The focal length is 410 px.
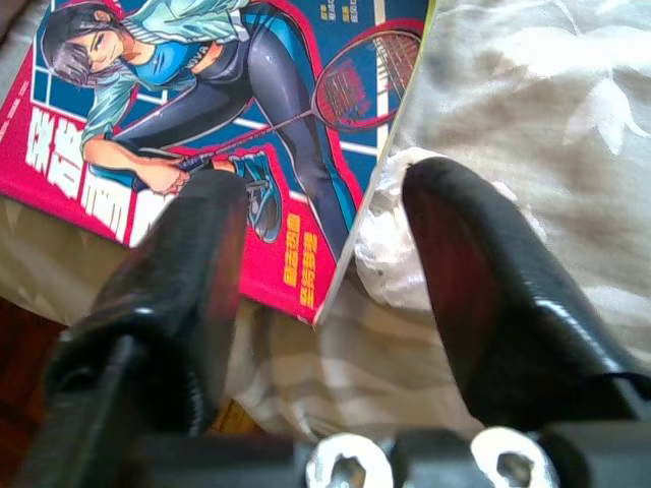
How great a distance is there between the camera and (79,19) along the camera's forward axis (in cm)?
22.8

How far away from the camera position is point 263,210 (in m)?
0.176

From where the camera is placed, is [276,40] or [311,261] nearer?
[311,261]

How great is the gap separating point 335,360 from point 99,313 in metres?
0.131

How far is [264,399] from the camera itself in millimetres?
192

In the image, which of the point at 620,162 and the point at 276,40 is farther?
the point at 276,40

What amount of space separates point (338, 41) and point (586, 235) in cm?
13.0

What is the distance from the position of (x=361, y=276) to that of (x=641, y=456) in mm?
121

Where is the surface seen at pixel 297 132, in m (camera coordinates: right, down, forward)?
(-0.011, -0.046, 0.179)

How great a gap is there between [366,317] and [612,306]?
0.299 ft

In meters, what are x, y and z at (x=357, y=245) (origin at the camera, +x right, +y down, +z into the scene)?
(0.014, 0.003, 0.167)

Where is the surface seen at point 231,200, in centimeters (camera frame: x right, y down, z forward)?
(-1.8, -0.8, 8.3)

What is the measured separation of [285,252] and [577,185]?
120 millimetres

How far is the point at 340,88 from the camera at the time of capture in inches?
6.95

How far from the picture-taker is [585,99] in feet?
0.553

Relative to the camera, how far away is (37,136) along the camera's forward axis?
0.216 meters

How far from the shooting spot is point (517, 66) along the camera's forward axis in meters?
0.181

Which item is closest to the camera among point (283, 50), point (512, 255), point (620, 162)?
point (512, 255)

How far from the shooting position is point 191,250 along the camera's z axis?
0.064 m

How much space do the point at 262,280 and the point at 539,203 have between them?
0.116m

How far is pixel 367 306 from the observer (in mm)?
172

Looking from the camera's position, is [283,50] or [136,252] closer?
[136,252]

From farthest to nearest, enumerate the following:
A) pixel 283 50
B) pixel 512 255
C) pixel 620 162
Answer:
pixel 283 50
pixel 620 162
pixel 512 255
